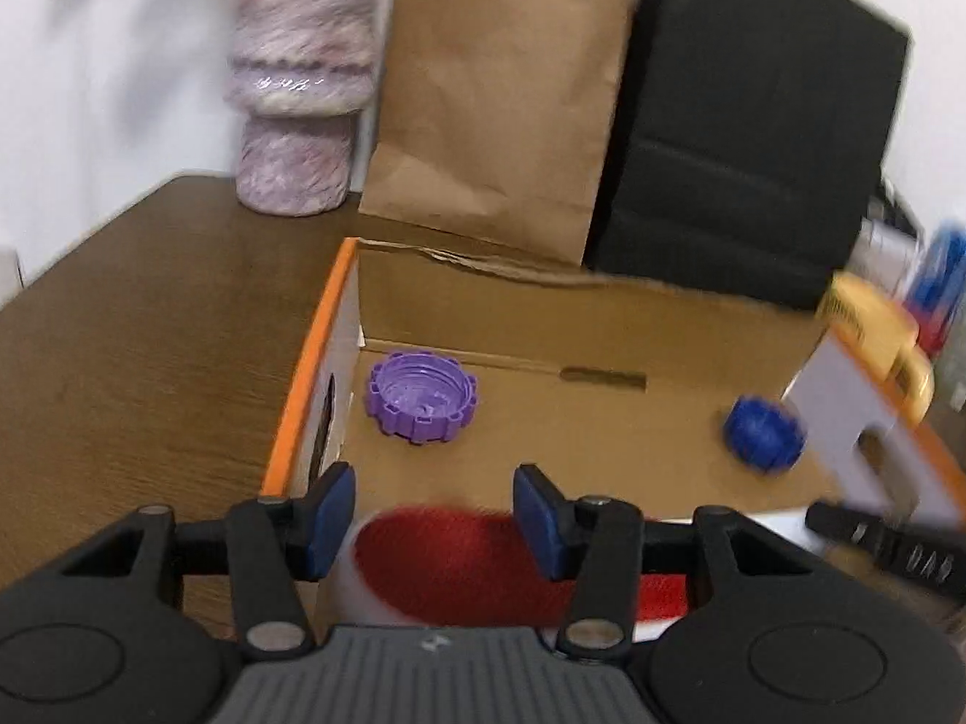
more distant: the cardboard box or the blue cap at 763,434 = The blue cap.
the purple cap at 421,397 distance from viewpoint = 256 mm.
the purple cap at 421,397 est. width = 52 mm.
